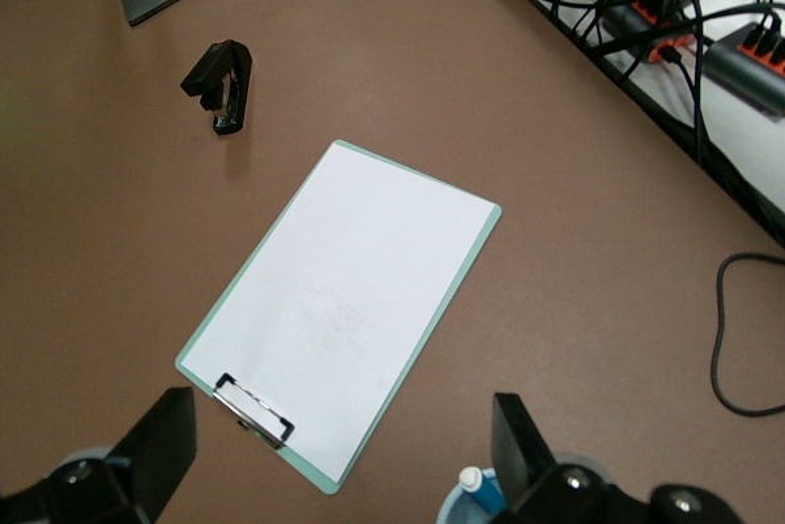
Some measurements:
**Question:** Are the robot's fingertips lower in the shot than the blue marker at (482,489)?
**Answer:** no

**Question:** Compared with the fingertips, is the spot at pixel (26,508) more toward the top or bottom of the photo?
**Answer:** bottom

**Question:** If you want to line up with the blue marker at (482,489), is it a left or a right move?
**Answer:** right

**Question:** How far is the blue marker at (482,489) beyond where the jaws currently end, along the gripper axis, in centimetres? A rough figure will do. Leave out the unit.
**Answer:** 13

